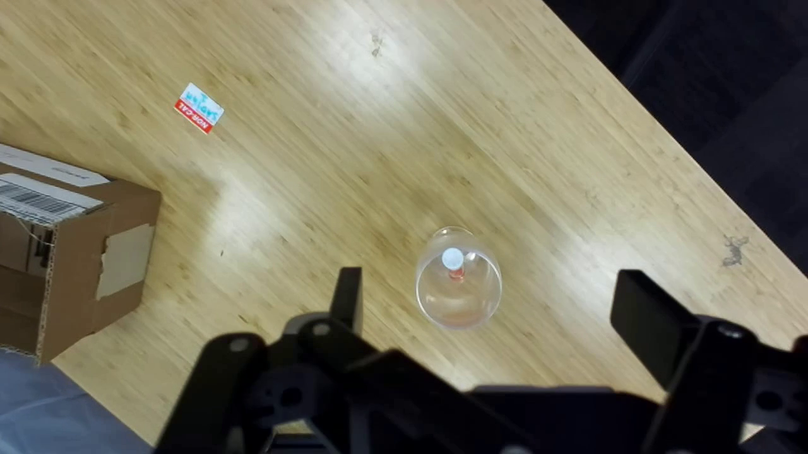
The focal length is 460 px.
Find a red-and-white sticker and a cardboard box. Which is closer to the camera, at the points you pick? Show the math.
Red-and-white sticker: pixel (200, 109), depth ≈ 54.6 cm
Cardboard box: pixel (77, 215), depth ≈ 43.4 cm
Depths: 43.4 < 54.6
Closer: cardboard box
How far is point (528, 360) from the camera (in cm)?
57.8
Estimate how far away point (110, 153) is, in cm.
56.7
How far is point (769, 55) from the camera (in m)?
1.188
